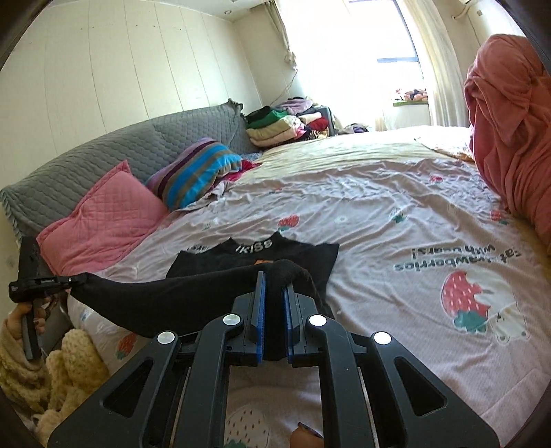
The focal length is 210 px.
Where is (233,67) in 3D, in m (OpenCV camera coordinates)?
(-0.533, -2.093, 2.176)

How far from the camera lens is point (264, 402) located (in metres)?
0.18

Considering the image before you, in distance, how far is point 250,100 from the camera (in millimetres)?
2507

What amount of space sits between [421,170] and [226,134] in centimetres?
158.7

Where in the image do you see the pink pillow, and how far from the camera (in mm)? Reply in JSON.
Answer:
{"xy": [103, 221], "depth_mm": 733}

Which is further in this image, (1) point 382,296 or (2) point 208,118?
(2) point 208,118

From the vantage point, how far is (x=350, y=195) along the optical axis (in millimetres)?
592

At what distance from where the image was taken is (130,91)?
3.537 ft

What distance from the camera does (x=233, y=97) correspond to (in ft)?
7.20

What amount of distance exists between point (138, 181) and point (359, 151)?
1.20 meters

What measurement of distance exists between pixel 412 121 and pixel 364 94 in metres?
0.72

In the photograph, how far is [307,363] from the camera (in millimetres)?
63

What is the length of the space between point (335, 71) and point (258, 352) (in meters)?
3.03

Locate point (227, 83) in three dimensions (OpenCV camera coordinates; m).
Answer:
(-0.557, -1.733, 2.098)

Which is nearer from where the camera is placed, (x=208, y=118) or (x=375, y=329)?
(x=375, y=329)

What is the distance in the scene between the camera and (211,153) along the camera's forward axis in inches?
44.68

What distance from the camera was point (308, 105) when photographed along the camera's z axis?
7.359 ft

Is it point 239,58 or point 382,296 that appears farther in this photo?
point 239,58
